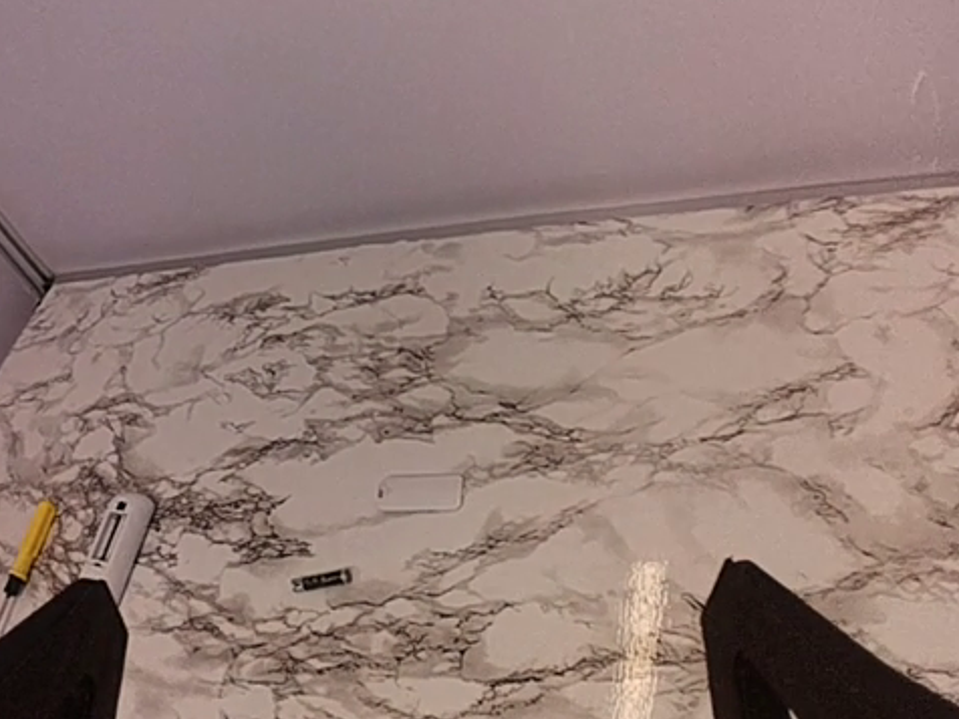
My fingers vs the small flat white rectangular plate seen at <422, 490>: how far apart, left to right (cm)?
1.3 centimeters to the right
How far to go forward till I'm level with the small flat white rectangular plate (cm)?
29.3 centimeters
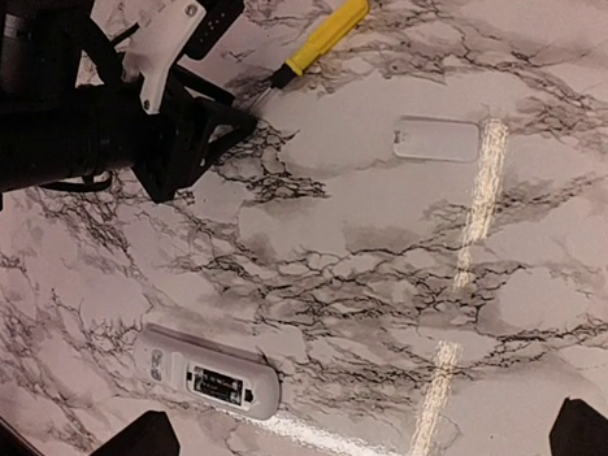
My fingers vs the small white plate seen at <438, 138>: how far apart, left to right (cm)?
5.7 centimeters to the right
How far to go forward till I'm level with the remote control seen at <204, 376> (cm)?
17.4 centimeters
